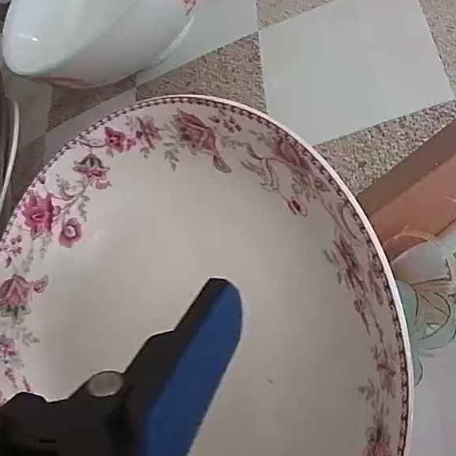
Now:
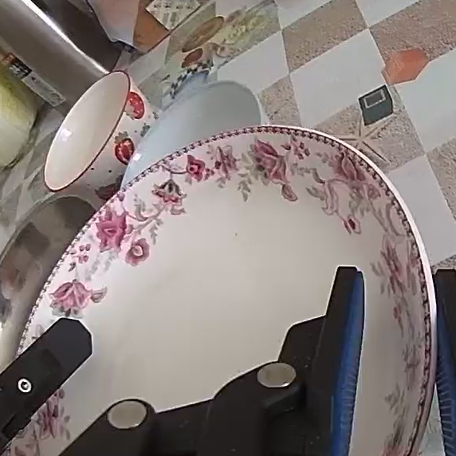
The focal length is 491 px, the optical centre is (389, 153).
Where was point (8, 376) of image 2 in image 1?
moved
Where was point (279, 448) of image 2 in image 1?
on the gripper
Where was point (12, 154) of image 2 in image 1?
out of view
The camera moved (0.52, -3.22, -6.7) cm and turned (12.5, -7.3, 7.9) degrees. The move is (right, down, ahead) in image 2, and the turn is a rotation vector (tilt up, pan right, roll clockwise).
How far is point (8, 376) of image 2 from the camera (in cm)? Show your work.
Same point in image 1: it moved, so can't triangulate
Depth by eye ≈ 11.9 cm
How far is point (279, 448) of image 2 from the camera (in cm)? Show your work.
Same point in image 1: it moves with the camera, so can't triangulate
Depth by eye ≈ 6.5 cm
